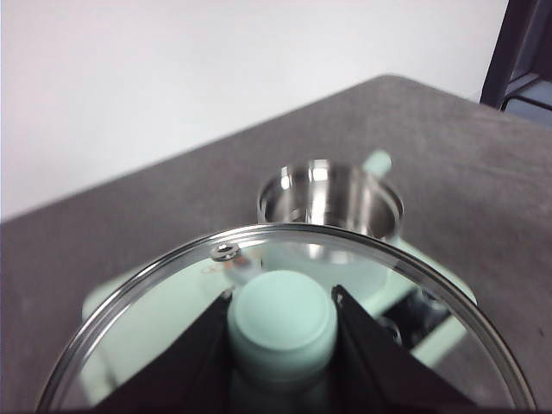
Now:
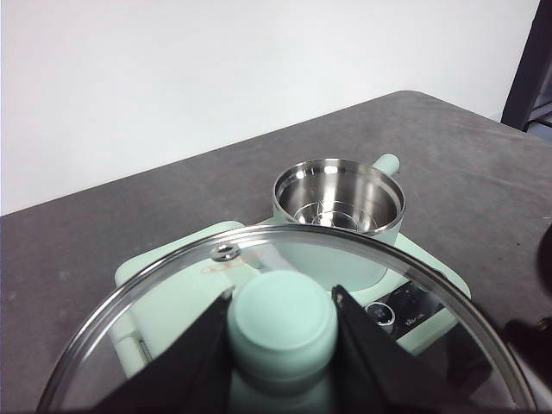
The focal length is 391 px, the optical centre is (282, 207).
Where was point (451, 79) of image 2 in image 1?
[432, 60]
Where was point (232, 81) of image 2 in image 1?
[205, 76]
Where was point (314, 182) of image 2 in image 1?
[302, 189]
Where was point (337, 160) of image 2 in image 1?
[326, 163]
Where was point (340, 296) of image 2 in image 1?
on the gripper
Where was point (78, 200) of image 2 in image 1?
[44, 218]
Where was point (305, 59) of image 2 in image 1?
[282, 48]
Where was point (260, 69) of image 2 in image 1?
[235, 61]
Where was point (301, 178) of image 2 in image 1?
[287, 185]
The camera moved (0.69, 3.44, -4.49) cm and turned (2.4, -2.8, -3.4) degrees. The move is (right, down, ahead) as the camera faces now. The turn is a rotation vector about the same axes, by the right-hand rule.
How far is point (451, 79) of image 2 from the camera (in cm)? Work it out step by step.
Same point in image 1: (432, 60)
Lens distortion: small
Corrected for the turn = (432, 60) rotated by (-2.4, 2.8, 3.4) degrees = (460, 85)
Shift in x = 460 - 451 = 9 px, too small to triangulate
Depth by eye: about 123.2 cm
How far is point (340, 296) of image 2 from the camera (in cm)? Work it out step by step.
Same point in image 1: it moves with the camera, so can't triangulate
Depth by eye: about 11.1 cm
